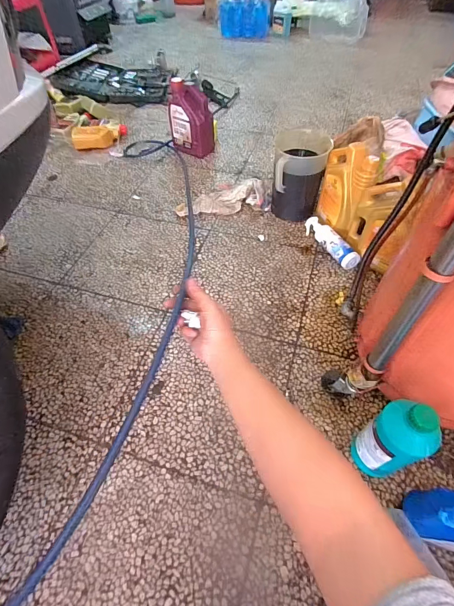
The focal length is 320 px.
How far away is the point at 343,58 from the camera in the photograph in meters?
2.171

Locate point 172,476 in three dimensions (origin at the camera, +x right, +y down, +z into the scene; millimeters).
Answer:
(-117, 374, 695)

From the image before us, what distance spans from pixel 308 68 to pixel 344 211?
5.379 feet

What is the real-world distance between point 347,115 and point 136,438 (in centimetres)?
179.2

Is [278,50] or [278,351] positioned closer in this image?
[278,351]

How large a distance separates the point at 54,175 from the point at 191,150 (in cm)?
60.3

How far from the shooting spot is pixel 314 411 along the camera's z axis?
776 mm

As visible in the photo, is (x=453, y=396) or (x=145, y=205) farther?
(x=145, y=205)

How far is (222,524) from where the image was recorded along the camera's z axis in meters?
0.647

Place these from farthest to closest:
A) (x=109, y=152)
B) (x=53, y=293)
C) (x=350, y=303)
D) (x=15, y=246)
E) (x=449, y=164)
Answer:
1. (x=109, y=152)
2. (x=15, y=246)
3. (x=53, y=293)
4. (x=350, y=303)
5. (x=449, y=164)

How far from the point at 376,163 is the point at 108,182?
3.441 feet

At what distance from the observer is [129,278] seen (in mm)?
1041

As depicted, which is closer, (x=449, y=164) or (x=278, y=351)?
(x=449, y=164)

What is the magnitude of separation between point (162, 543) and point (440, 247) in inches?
27.87

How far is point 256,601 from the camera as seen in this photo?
1.883ft

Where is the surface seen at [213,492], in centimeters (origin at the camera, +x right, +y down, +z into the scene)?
(-2.9, 39.9, 67.9)

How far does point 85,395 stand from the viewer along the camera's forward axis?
0.807 m

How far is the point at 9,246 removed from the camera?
1.126 metres

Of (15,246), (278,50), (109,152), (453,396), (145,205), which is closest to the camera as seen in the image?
(453,396)

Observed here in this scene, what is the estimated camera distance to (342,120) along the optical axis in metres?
1.649

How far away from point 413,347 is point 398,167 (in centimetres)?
68.2

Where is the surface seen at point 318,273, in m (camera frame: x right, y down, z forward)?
(0.294, -0.094, 1.040)

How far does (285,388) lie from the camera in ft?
2.668
